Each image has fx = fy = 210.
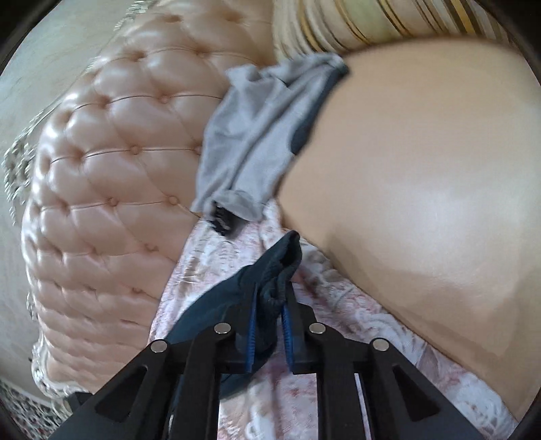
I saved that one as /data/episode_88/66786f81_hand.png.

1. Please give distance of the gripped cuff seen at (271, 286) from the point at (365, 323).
6.1 cm
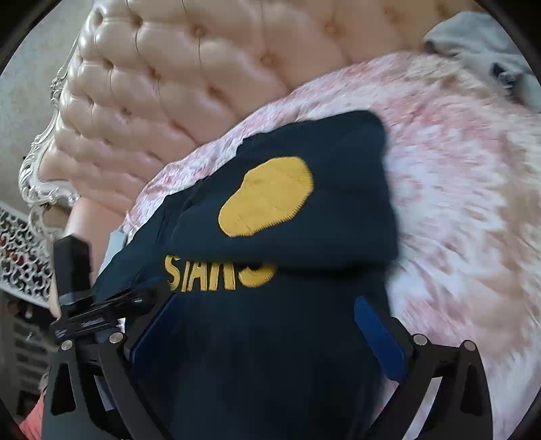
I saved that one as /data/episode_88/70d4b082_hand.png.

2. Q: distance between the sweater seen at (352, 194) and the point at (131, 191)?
72.3 cm
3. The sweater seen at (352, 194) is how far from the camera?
12.0 cm
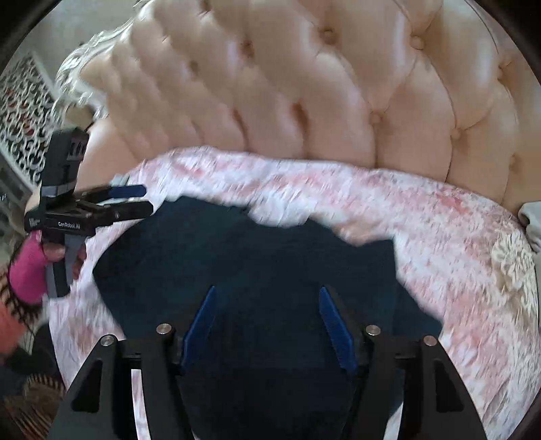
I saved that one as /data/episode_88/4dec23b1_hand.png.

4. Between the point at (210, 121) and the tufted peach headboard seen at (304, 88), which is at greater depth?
the point at (210, 121)
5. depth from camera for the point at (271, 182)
31.3 cm
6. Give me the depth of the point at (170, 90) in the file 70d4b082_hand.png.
32.4 cm
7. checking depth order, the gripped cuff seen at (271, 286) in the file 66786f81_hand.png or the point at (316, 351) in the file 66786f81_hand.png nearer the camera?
the point at (316, 351) in the file 66786f81_hand.png
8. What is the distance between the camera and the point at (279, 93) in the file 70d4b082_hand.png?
34.0 cm
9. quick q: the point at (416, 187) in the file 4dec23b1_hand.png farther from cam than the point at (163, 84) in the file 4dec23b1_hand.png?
no
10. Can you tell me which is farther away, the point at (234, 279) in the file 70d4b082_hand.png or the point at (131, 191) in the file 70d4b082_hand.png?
the point at (131, 191) in the file 70d4b082_hand.png
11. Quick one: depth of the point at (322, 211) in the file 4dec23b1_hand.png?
23.6 cm
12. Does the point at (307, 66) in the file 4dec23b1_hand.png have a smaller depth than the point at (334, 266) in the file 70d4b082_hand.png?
no
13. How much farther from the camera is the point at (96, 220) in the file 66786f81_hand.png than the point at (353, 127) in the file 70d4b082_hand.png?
21.3 cm
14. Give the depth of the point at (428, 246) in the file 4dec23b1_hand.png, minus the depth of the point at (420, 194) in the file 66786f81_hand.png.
7.4 cm
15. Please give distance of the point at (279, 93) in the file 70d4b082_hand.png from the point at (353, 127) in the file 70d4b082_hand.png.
27.1 cm
